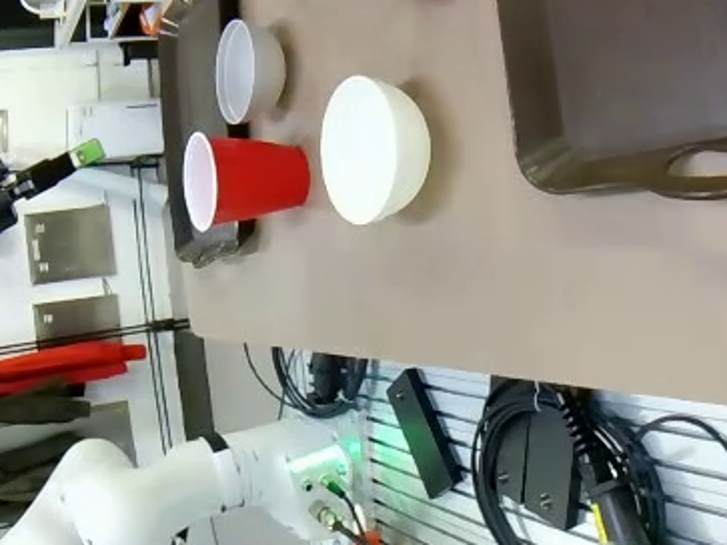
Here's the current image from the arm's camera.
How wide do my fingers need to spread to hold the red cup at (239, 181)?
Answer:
3 inches
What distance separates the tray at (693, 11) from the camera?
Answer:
12 inches
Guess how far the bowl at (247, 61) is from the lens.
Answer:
27 inches
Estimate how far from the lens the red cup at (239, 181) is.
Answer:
26 inches
